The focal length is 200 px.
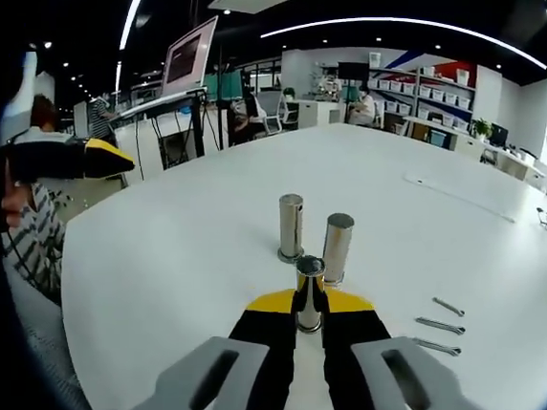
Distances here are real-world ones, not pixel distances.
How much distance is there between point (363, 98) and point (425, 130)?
5.392 feet

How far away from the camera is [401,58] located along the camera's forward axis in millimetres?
3520

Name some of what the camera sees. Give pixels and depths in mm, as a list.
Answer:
- white table [171,255]: 196 mm
- short silvery metal pin [308,277]: 89 mm

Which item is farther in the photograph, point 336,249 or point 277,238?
point 277,238

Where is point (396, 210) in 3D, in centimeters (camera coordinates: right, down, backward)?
(17.5, 0.9, -25.3)

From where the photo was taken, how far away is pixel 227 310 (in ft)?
0.473

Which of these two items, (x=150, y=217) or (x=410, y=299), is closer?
(x=410, y=299)

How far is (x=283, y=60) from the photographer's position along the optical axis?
5.028 m

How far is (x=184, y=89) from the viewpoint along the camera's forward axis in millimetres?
513

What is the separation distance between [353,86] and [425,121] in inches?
62.68

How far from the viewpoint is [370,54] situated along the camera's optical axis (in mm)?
3773

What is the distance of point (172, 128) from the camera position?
1.671 meters

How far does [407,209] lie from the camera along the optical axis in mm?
253

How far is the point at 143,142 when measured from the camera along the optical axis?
57.27 inches

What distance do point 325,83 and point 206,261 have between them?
488.3 cm

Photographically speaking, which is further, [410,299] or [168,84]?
[168,84]

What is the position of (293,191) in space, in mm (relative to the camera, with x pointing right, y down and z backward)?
(30, -21, -311)

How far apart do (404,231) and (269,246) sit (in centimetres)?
16.5
